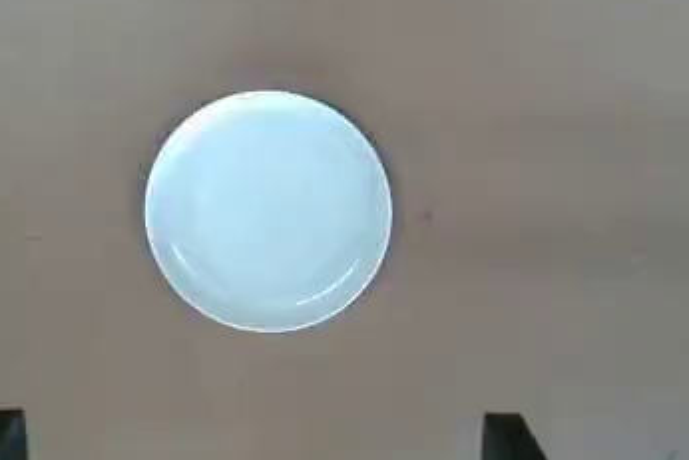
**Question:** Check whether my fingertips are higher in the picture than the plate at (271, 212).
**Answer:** No.

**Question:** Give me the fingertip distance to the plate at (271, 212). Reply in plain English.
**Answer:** The gap is 0.432 m.

